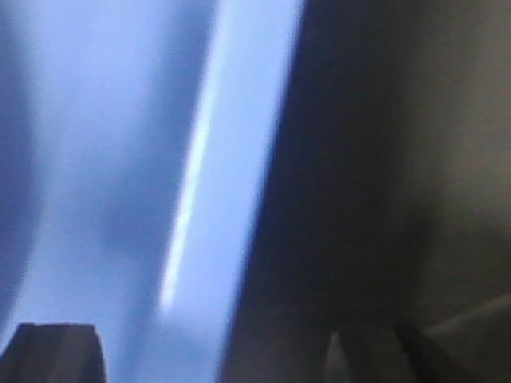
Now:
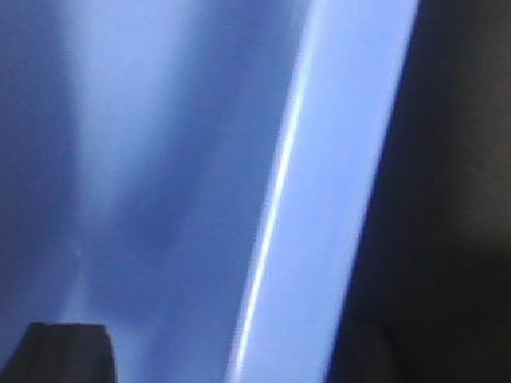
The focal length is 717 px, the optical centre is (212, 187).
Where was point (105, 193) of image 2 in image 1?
[52, 186]
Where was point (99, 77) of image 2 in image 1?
[48, 90]
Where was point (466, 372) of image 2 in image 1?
[342, 326]
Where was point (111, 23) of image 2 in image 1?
[57, 45]
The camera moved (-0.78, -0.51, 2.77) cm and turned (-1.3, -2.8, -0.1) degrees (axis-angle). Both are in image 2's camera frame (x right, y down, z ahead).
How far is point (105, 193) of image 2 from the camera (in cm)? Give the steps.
In image 1: (52, 186)
Lens distortion: small
Without the rotation = (52, 186) rotated by (1.3, 2.8, 0.1) degrees = (88, 170)
Shift in y = 170 − 193 = -23 px
Pixels from centre = 170 − 187 = -17 px
Depth = (focal length × move down − pixels from centre × move ahead) / shift = (717 × (-0.51) − (-17) × 2.77) / (-23) = (-365.67 − (-47.09)) / (-23) = -318.58 / (-23) = 13.9 cm
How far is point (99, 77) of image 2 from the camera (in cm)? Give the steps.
In image 1: (48, 90)
Lens distortion: small
Without the rotation = (48, 90) rotated by (1.3, 2.8, 0.1) degrees = (84, 74)
Shift in x = 84 − 99 = -15 px
Pixels from centre = 84 − 212 = -128 px
Depth = (focal length × move right − pixels from centre × move ahead) / shift = (717 × (-0.78) − (-128) × 2.77) / (-15) = (-559.26 − (-354.56)) / (-15) = -204.7 / (-15) = 13.6 cm
